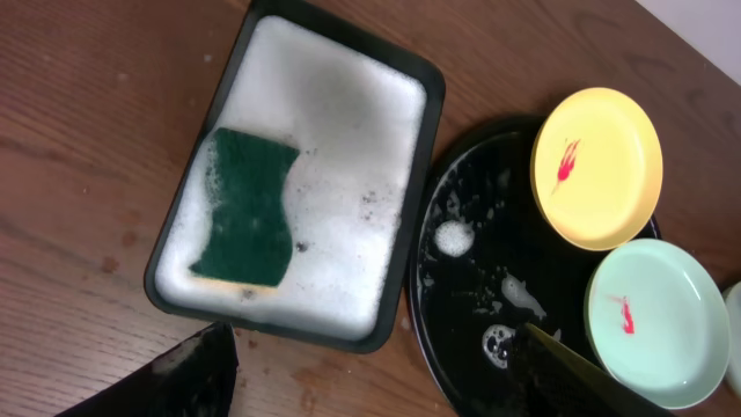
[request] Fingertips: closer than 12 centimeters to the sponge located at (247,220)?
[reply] no
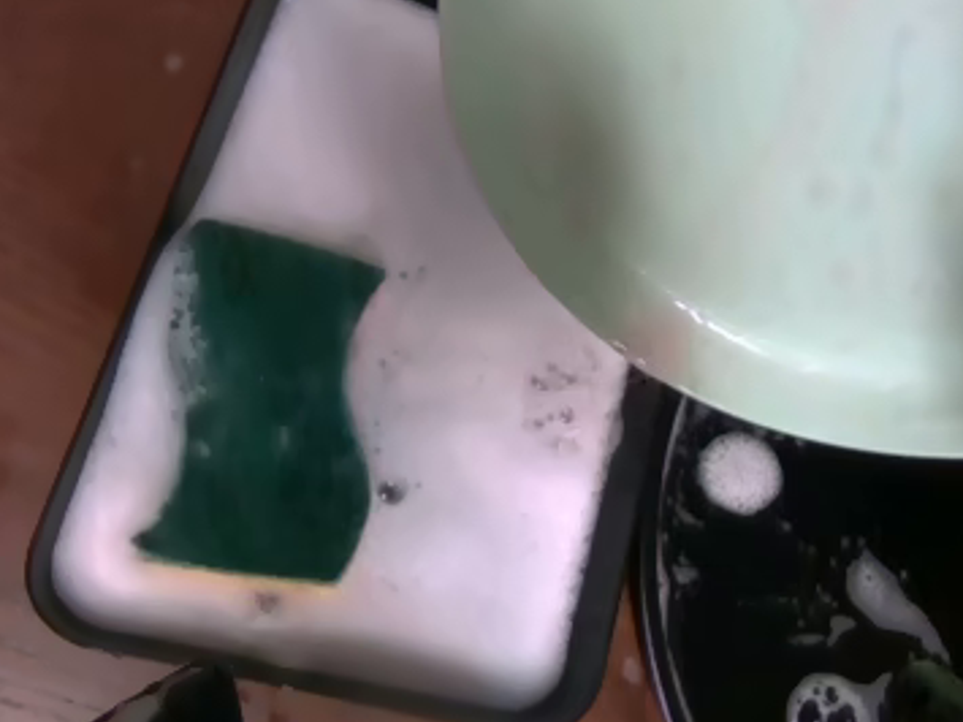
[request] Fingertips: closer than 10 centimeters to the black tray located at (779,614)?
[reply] no
